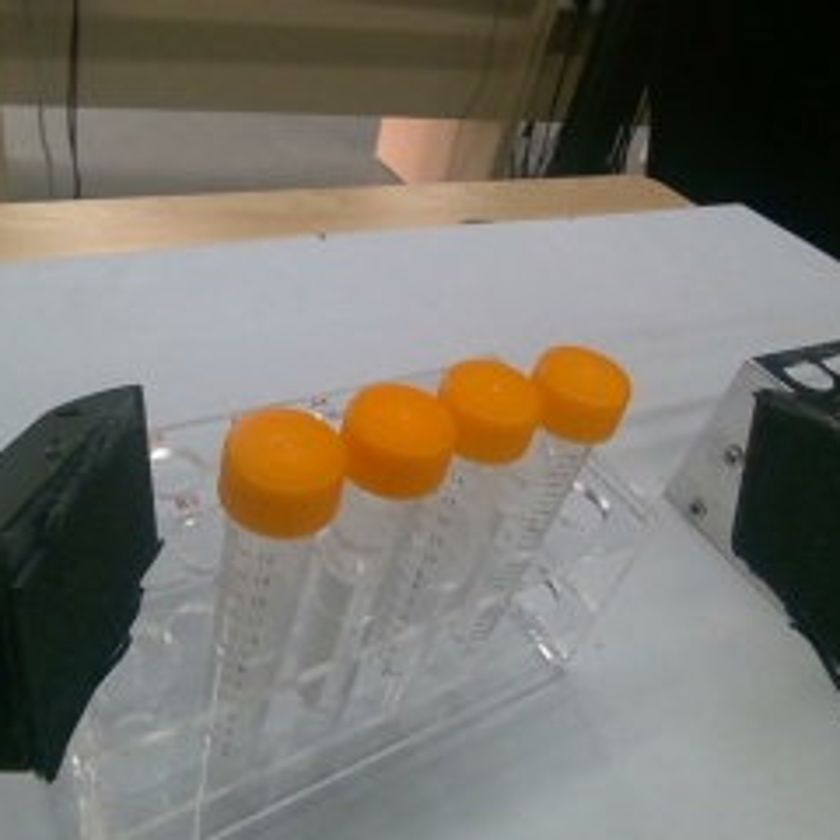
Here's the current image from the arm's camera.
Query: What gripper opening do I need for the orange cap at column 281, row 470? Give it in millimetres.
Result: ~20 millimetres
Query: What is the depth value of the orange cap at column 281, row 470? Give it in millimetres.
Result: ~123 millimetres
